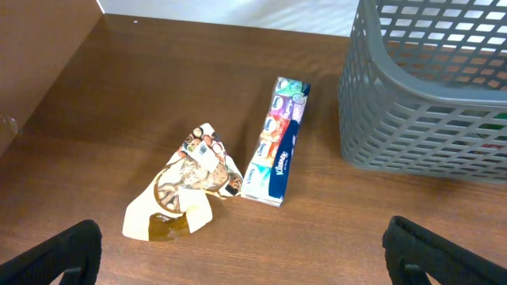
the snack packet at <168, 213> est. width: 117 millimeters
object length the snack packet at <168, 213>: 191 millimeters
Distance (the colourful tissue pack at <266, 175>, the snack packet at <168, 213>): 174 millimeters
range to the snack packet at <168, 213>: 423 millimeters
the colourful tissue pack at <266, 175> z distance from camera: 440 millimeters
